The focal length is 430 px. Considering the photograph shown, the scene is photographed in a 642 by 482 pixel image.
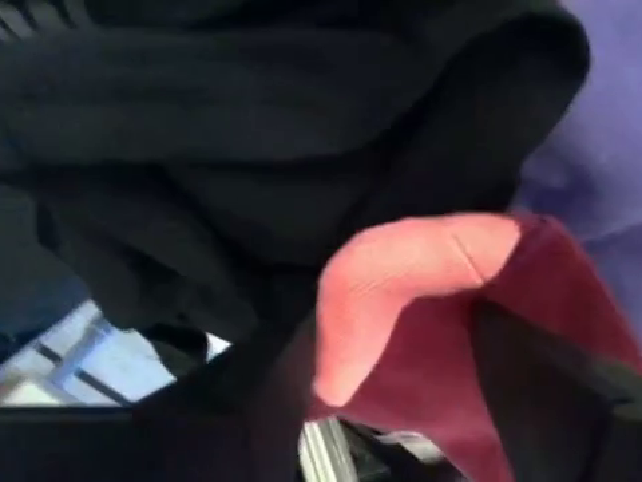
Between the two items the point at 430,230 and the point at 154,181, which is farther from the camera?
the point at 154,181

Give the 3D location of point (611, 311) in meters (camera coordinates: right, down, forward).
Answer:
(0.066, 0.016, 0.093)

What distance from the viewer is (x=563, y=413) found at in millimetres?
63

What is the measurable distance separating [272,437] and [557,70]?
3.37 inches

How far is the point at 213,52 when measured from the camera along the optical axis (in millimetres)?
99

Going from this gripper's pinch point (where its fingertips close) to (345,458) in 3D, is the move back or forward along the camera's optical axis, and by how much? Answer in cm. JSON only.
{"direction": "forward", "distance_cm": 12.6}

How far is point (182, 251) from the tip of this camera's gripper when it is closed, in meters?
0.06

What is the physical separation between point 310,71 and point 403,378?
0.258 ft

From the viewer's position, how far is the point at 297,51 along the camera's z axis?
93mm

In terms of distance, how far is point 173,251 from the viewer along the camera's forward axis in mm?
121

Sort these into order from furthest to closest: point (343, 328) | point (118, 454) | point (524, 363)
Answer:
point (343, 328), point (524, 363), point (118, 454)

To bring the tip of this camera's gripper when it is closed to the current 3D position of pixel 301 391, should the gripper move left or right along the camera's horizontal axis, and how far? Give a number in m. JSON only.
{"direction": "left", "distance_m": 0.023}

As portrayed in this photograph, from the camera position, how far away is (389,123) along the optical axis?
94 millimetres

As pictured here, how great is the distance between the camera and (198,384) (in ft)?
0.21

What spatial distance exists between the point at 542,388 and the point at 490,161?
0.05m

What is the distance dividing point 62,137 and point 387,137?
8.2 cm

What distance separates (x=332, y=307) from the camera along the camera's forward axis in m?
0.09

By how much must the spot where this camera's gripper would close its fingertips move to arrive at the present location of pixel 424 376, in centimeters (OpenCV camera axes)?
(0.8, 1.7, 0.5)

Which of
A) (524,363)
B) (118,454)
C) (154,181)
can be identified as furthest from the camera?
(154,181)

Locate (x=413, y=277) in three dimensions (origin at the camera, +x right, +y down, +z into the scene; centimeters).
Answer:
(1.9, 0.8, 8.9)

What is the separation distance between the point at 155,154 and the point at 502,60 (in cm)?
8.3

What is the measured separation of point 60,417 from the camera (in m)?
0.04

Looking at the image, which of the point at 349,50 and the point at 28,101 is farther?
the point at 28,101

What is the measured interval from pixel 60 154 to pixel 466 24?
104mm

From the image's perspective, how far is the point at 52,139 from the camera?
115mm

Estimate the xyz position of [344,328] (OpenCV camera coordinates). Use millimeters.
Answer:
(5, 19, 94)
